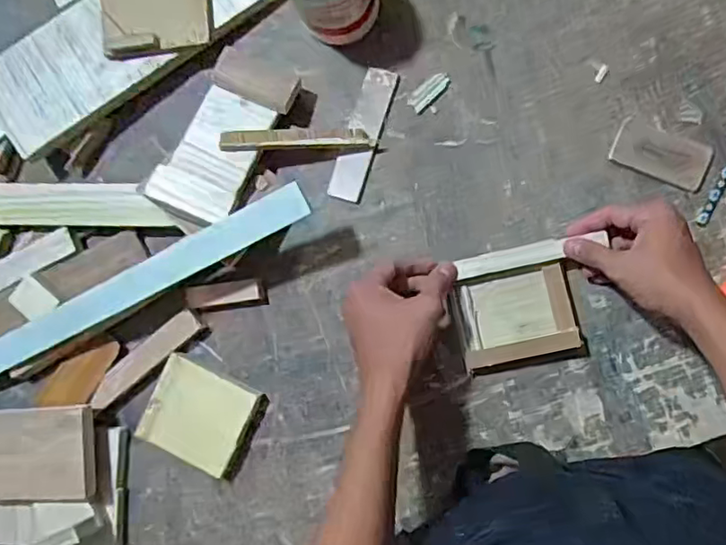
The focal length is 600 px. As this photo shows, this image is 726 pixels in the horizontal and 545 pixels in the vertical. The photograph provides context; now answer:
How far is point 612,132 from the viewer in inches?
21.97

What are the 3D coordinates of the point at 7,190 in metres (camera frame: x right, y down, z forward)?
(-0.358, -0.083, 0.630)

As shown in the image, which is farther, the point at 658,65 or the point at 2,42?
the point at 2,42

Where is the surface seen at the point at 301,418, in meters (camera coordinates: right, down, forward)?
(-0.060, 0.146, 0.600)

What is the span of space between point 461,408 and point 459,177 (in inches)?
8.85

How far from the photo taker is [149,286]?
1.947ft

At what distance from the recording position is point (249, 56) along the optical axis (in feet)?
1.945

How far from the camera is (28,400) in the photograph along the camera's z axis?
0.651 m

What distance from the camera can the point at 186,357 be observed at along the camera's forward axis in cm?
60.4

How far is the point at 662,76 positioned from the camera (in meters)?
0.550

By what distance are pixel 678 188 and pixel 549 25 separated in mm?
203

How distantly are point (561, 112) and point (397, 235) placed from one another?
0.199 meters

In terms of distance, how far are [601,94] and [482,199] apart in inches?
6.04

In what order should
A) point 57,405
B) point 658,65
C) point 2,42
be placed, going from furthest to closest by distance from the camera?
1. point 2,42
2. point 57,405
3. point 658,65

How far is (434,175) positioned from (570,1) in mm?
216

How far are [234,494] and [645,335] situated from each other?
436mm

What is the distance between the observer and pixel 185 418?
0.605 meters

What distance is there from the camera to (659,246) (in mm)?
470

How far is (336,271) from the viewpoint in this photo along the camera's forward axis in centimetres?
59.8

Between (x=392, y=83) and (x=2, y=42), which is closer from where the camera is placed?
(x=392, y=83)

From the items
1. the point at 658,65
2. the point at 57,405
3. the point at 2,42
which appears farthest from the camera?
the point at 2,42

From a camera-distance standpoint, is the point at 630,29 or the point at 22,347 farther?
the point at 22,347

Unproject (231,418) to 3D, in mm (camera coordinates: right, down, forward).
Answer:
(-129, 145, 601)
